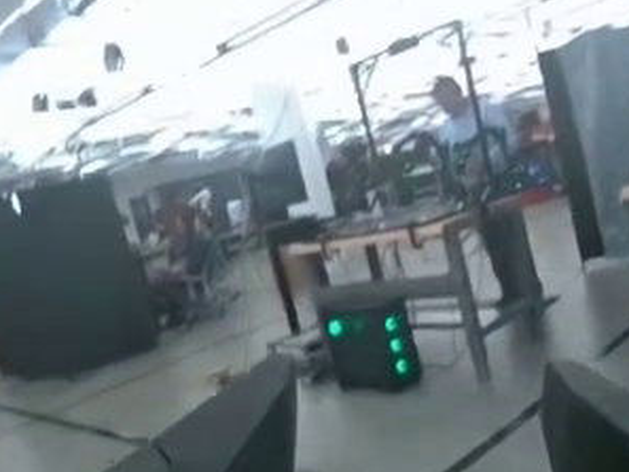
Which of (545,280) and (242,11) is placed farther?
(242,11)

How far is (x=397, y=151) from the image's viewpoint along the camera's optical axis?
459.1cm

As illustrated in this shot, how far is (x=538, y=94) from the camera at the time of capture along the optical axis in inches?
164.10

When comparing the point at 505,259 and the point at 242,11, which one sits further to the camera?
the point at 242,11

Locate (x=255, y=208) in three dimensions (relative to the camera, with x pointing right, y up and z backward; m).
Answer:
(-0.446, 0.204, -5.359)

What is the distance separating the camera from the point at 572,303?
4129mm

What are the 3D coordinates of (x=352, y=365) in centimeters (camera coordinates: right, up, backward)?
(22.8, -75.4, -396.0)

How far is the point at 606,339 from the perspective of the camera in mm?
3446

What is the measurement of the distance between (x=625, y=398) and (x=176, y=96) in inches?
218.02

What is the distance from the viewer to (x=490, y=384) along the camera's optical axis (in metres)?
3.393

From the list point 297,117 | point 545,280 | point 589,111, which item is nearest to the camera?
point 589,111

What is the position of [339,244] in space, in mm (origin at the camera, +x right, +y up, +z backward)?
(165, -58, -4283)

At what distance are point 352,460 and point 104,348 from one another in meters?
2.870

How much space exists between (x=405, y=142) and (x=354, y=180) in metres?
0.504

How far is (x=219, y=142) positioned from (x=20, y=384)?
2.399 m

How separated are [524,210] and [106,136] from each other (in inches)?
127.25

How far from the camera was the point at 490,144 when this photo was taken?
4306 mm

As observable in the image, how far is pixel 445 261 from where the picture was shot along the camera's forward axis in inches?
164.48

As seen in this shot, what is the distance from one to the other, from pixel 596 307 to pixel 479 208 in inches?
35.30

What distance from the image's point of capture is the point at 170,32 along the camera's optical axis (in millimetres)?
5338

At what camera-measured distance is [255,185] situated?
537.1 cm

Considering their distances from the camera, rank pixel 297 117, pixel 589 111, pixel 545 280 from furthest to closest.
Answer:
1. pixel 297 117
2. pixel 545 280
3. pixel 589 111

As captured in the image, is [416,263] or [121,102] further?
[121,102]
